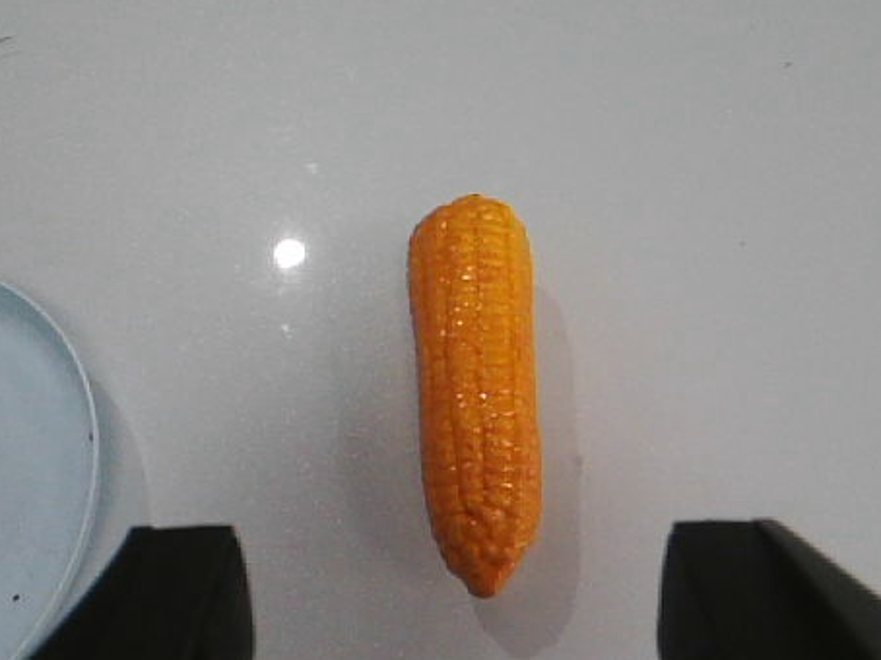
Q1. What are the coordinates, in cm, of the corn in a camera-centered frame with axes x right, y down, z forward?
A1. (1.5, 1.7, 30.5)

